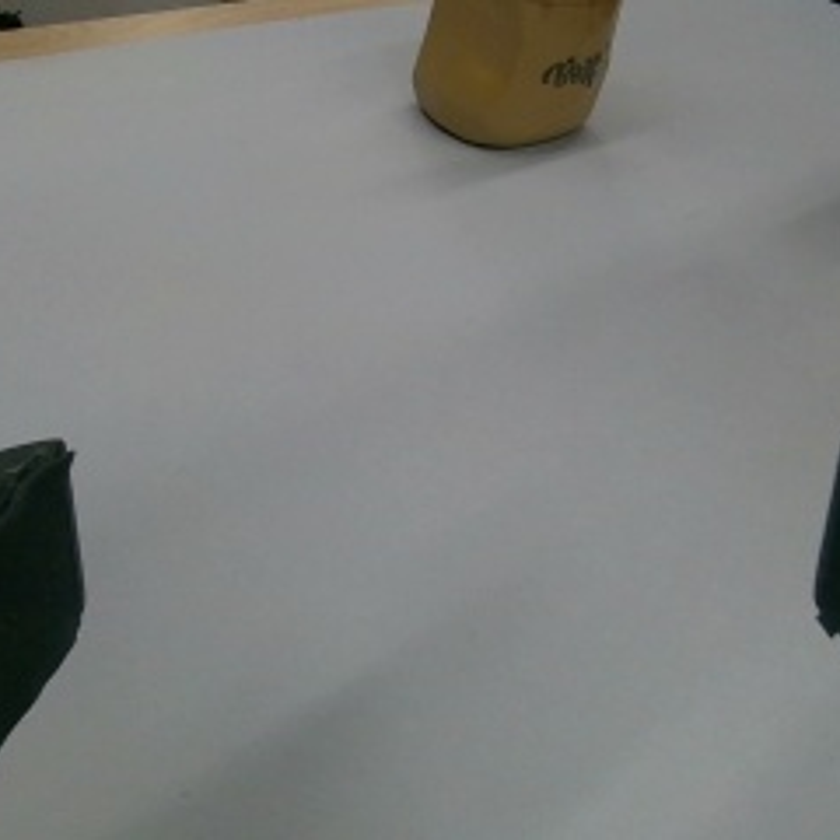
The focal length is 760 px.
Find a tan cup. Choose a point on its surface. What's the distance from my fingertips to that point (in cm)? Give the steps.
Where the fingertips would meet: pixel (432, 470), depth ≈ 11.4 cm
Tan cup: pixel (512, 54), depth ≈ 30.1 cm
Forward = object depth − fingertip depth = 30.1 − 11.4 = 18.7 cm
Right of the fingertips ≈ 4.8 cm
Down from the fingertips ≈ -15.3 cm
Distance = √(forward² + right² + down²) = √(18.7² + 4.8² + (-15.3)²) = 24.6 cm
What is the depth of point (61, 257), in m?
0.246
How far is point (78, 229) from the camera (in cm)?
25.8
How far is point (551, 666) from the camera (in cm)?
16.0
